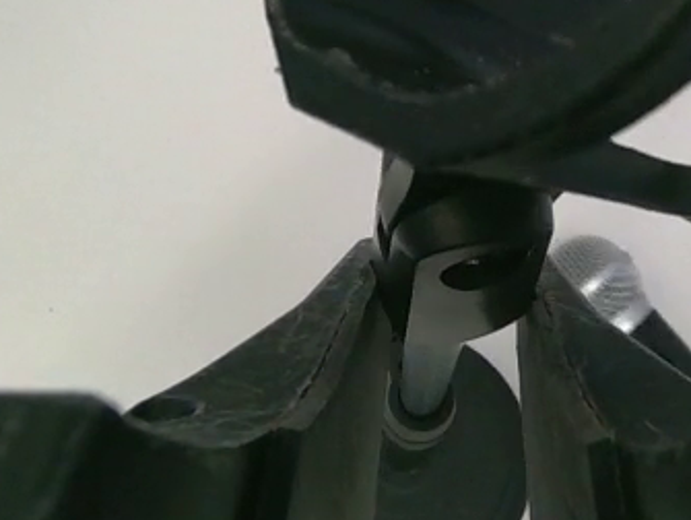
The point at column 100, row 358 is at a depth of 386 mm.
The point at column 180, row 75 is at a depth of 442 mm.
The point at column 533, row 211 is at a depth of 93 mm.
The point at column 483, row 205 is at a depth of 92 mm.
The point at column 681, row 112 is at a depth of 449 mm.
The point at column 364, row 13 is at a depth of 67 mm.
